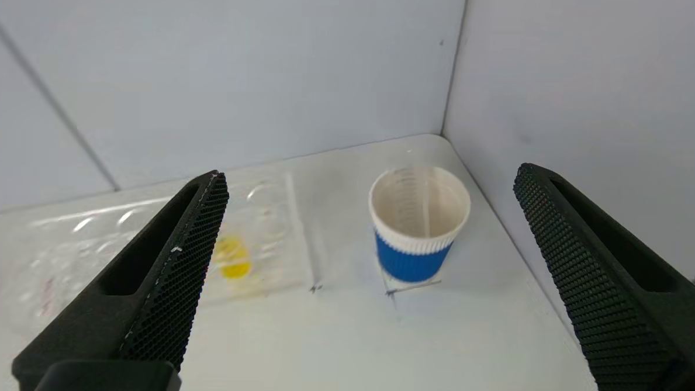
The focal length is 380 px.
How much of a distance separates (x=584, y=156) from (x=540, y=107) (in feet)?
0.183

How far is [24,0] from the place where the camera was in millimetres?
284

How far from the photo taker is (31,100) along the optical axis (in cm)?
33.9

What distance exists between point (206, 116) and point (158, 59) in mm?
72

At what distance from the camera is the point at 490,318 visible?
327 mm

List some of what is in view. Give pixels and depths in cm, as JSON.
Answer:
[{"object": "yellow tube", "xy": [235, 260], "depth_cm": 31.6}]

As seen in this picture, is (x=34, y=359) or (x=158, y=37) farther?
(x=158, y=37)

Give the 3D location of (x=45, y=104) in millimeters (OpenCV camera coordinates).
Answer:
(-280, -84, 345)

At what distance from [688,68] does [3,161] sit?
55.2 cm

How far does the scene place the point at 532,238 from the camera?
0.346 meters

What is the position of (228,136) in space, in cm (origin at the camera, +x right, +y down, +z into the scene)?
(-13.1, -6.5, 41.9)

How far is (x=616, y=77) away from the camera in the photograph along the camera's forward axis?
0.229 metres

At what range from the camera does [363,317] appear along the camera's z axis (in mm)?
330

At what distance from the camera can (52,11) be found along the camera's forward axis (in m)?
0.293

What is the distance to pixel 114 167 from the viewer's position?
1.354ft

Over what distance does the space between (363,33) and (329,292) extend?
0.249 m

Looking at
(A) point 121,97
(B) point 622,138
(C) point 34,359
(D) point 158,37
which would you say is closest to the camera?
(C) point 34,359

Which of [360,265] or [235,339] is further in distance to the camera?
[360,265]
